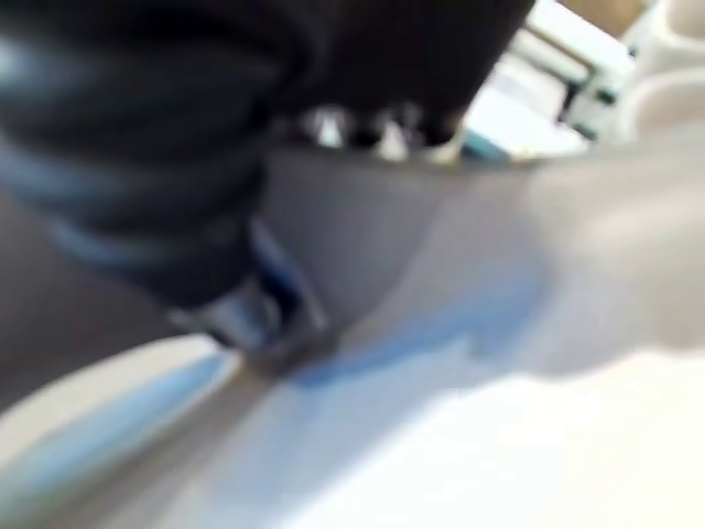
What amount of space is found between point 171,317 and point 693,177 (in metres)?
0.174

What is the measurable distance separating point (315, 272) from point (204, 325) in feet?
0.108

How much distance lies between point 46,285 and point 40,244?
0.57 inches

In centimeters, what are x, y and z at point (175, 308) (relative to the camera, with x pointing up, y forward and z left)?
(-0.6, 7.7, 3.6)

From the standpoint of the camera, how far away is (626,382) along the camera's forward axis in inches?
3.49

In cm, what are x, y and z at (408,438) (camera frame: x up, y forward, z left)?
(-3.6, 8.1, -1.7)

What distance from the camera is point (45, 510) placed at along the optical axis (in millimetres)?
85

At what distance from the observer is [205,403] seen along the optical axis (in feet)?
0.336

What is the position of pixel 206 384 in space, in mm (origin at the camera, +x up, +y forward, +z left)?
(-32, 107, 40)

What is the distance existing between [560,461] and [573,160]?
8.4 centimetres

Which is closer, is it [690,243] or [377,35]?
[377,35]

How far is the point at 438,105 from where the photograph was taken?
8.5cm

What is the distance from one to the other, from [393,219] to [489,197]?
0.095 ft

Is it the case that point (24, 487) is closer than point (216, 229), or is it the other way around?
point (216, 229)

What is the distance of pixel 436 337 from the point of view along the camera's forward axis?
9.6cm

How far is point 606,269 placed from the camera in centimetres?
10.2

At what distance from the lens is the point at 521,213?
100mm

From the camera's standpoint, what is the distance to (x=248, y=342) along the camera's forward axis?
0.310ft

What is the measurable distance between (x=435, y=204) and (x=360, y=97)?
3.8 cm

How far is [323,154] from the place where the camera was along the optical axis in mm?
97

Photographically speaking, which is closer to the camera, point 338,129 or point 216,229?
point 216,229
